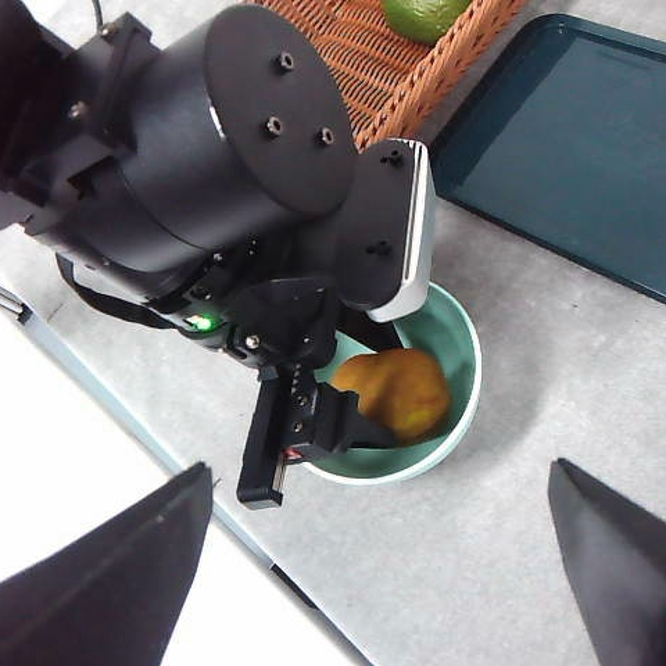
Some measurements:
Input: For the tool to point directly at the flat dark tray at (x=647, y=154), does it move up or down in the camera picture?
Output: Up
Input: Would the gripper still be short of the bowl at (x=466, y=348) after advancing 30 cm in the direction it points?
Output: Nope
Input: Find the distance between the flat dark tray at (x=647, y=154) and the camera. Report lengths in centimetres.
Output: 39.1 cm
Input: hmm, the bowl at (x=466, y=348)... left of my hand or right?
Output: Right
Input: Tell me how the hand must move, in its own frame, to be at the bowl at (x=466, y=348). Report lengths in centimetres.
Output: Right 4.6 cm; down 5.9 cm; forward 20.7 cm
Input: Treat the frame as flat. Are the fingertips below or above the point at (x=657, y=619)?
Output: Above
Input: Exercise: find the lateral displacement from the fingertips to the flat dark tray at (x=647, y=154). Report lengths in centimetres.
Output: Right 16.6 cm
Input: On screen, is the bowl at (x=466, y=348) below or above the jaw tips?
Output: Above
